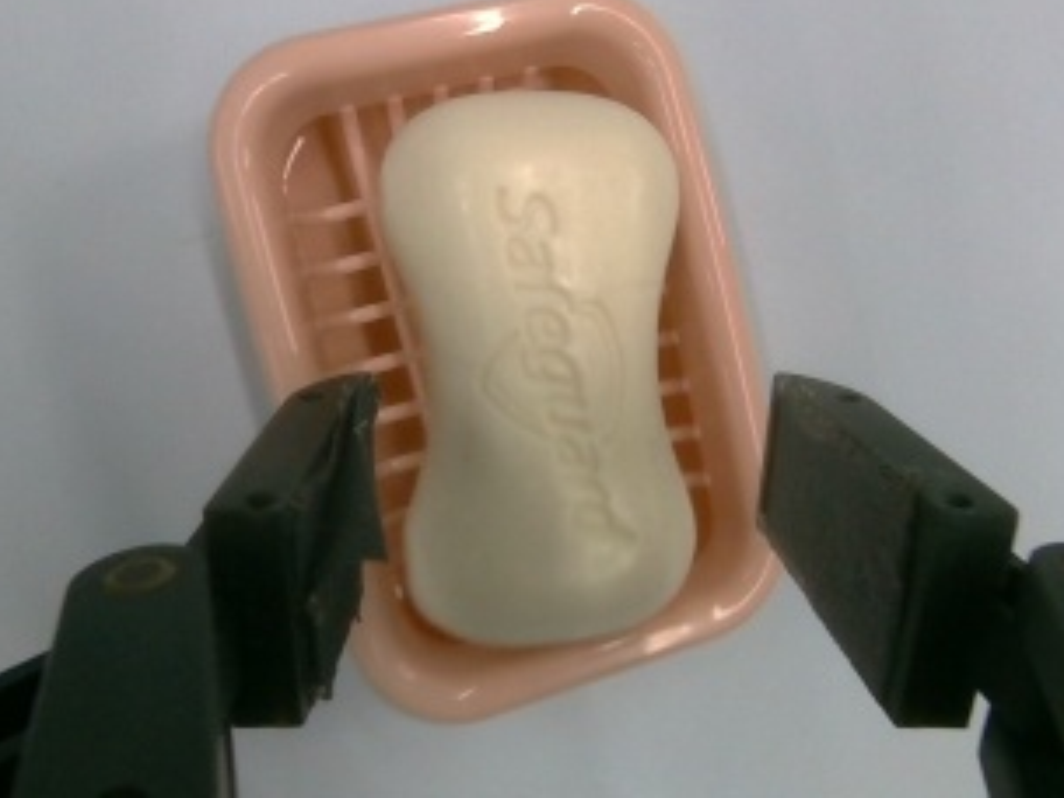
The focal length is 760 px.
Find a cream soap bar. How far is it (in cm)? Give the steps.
Location: (540, 362)
Edge pixels: (523, 94), (551, 646)
Size in pixels = sqrt((551 - 523)^2 + (646 - 94)^2) = 553 px
Actual size ≈ 9.3 cm
Depth = focal length * actual size / size in pixels = 760 * 9.3 / 553 = 12.8 cm
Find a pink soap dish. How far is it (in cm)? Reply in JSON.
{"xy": [285, 152], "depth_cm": 13.9}
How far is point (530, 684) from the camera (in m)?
0.141
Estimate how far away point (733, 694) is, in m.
0.181
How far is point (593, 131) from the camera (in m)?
0.125
